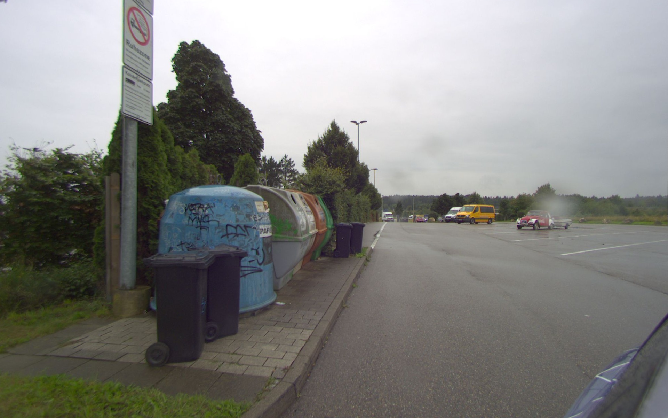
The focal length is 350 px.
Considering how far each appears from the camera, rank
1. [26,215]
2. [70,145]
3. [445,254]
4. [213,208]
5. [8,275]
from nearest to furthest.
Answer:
[213,208]
[8,275]
[26,215]
[70,145]
[445,254]

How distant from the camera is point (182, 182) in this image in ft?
19.6

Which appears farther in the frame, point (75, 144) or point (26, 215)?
point (75, 144)

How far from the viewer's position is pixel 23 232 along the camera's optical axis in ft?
22.0

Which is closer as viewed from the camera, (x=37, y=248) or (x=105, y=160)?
(x=105, y=160)

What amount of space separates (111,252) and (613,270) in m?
10.9

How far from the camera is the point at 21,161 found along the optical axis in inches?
245

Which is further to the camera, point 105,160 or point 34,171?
point 34,171

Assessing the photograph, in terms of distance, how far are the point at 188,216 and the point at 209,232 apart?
336mm

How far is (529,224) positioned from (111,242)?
29095 millimetres

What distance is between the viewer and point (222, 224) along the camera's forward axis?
163 inches

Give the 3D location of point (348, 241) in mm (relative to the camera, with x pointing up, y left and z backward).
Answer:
(-960, -510, -9406)

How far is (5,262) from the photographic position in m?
5.96

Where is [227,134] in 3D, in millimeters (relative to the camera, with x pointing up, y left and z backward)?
(2317, 3469, -11746)

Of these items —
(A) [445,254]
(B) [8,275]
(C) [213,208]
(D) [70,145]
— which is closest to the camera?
(C) [213,208]

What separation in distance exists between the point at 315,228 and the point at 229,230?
325cm

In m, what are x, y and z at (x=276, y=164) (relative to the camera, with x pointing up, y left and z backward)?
(7.04, 9.66, -63.01)

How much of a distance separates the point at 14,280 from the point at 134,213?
180cm

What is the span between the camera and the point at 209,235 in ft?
13.5

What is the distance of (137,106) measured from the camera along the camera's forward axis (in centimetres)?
463

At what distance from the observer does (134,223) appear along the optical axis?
5185mm

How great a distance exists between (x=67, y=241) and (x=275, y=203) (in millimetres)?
4030

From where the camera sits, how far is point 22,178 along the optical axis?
6.43 m
